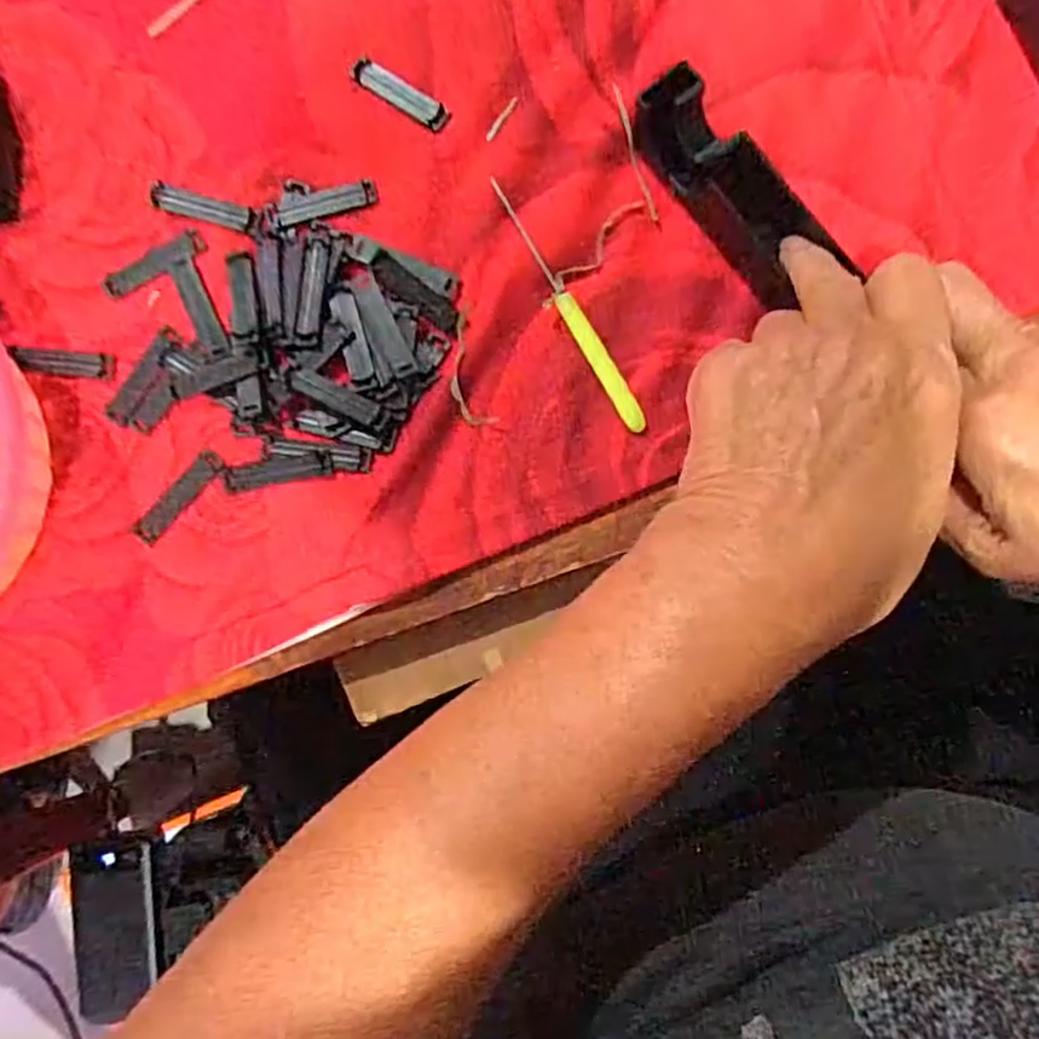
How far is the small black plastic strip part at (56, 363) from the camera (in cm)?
32.0
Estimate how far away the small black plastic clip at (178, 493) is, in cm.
32.1
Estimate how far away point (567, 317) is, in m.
0.316
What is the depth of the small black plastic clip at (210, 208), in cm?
32.4
